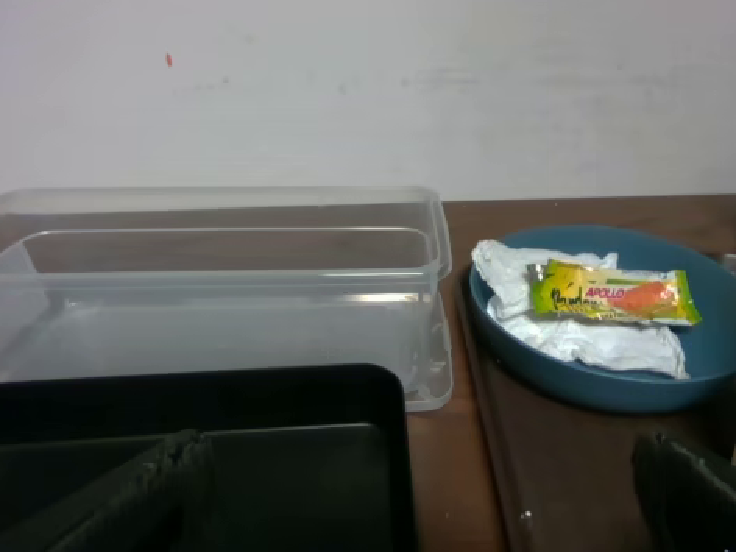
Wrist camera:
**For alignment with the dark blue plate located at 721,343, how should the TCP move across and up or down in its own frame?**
right 20.7 cm, then down 12.2 cm

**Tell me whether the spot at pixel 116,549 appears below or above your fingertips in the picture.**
below

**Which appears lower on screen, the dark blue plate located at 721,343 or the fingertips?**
the fingertips

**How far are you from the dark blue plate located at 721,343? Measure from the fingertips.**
around 32.7 cm

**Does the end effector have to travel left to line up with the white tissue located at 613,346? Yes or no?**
no

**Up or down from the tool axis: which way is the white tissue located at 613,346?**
down

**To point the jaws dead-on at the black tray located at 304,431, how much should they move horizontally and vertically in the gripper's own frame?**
left 7.1 cm, then down 14.9 cm

